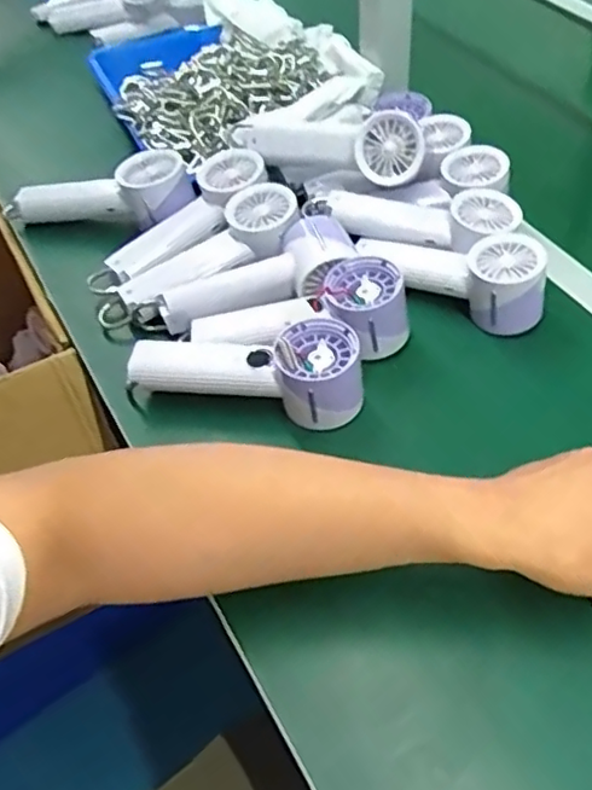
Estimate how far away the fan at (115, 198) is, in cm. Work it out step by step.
Opposite edges: (10, 214), (185, 162)
Actual span ≈ 17.7 cm
Span in pixels = √((185 − 10)² + (214 − 162)²) = 183 px
Focal length ≈ 690 px
Depth = focal length × actual span / span in pixels = 690 × 17.7 / 183 = 66.7 cm
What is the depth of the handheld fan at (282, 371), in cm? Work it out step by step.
Opposite edges: (129, 388), (360, 356)
Actual span ≈ 18.0 cm
Span in pixels = √((360 − 129)² + (388 − 356)²) = 233 px
Depth = focal length × actual span / span in pixels = 690 × 18.0 / 233 = 53.3 cm
